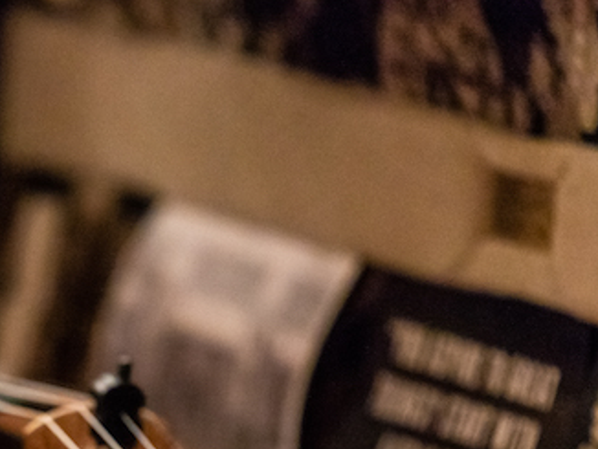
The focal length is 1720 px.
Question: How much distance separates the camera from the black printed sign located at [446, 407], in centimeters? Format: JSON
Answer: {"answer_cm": 69.3}

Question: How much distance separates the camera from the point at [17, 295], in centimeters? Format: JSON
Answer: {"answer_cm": 91.7}

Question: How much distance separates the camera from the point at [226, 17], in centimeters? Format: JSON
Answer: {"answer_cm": 79.9}

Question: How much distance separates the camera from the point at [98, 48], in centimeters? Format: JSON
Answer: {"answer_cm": 89.3}

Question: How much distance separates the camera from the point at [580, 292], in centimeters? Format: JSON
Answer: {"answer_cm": 63.5}

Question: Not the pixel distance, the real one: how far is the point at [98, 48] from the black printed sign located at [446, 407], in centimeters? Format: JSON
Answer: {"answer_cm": 31.5}

